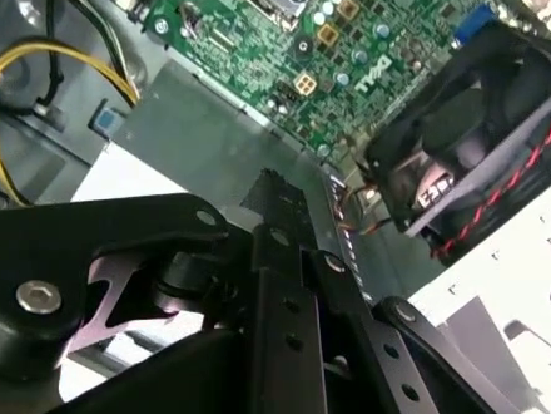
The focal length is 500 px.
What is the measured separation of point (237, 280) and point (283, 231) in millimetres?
22

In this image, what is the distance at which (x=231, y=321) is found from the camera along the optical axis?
0.100m

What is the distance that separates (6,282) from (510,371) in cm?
33.0

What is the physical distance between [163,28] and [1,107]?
130 mm

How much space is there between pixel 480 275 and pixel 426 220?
0.031 m

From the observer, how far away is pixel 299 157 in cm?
34.8

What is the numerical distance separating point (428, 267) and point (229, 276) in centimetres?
13.4

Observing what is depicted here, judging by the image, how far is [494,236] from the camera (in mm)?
198

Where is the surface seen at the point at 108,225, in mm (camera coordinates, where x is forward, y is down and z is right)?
(96, 4, -33)

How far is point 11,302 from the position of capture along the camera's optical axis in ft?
0.224

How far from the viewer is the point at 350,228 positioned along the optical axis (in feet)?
0.944

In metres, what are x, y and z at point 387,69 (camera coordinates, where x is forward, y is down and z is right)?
(0.322, -0.086, 0.070)

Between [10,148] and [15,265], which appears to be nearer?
[15,265]

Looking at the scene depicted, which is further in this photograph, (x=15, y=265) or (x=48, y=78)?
(x=48, y=78)

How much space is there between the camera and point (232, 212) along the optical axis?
13.6cm

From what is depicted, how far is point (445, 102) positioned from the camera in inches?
10.64

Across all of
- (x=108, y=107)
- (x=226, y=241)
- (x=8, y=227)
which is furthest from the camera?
(x=108, y=107)

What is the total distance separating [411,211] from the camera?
0.731 ft

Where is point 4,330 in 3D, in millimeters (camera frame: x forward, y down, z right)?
(65, 17, -38)

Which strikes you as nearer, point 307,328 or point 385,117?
point 307,328

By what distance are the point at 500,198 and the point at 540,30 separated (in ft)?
0.455

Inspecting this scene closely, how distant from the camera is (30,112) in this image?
13.14 inches

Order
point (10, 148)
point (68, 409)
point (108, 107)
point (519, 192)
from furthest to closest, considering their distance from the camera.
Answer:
point (108, 107) → point (10, 148) → point (519, 192) → point (68, 409)
